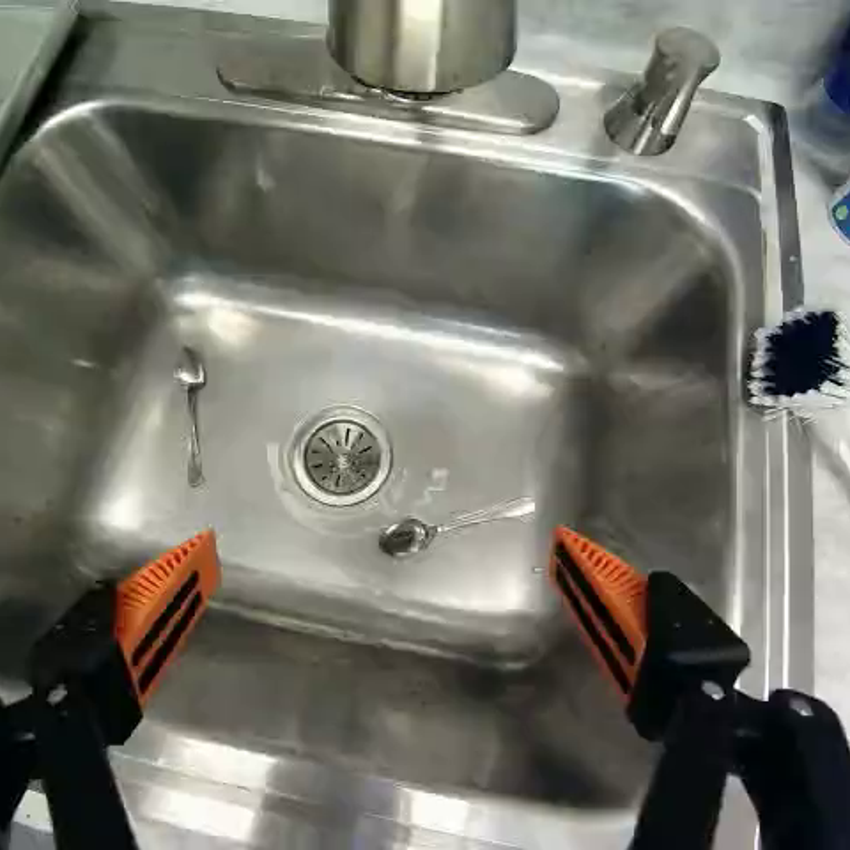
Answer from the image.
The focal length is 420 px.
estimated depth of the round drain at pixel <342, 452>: 47.9 cm
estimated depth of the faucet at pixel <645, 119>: 29.6 cm
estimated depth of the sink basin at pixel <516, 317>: 45.9 cm
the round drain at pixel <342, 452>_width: 11.0 cm
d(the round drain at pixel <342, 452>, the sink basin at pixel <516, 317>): 24.1 cm
